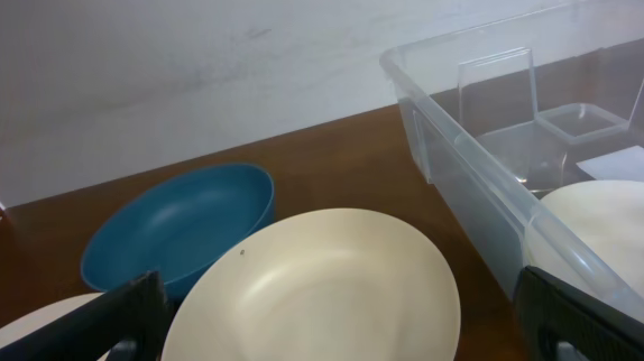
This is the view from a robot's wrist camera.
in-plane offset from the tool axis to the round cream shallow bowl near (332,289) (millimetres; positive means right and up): (-10, -166)
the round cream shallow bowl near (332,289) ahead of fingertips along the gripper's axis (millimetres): 161
